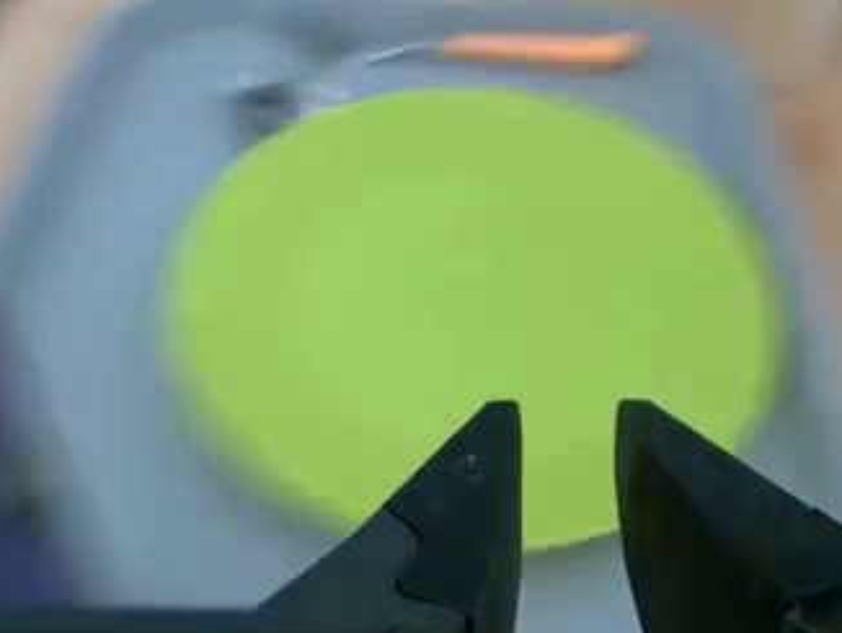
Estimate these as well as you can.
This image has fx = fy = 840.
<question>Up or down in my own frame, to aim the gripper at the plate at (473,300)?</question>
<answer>down</answer>
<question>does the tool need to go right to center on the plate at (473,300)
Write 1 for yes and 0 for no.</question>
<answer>0</answer>
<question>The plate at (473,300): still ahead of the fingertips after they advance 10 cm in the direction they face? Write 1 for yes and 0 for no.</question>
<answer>1</answer>
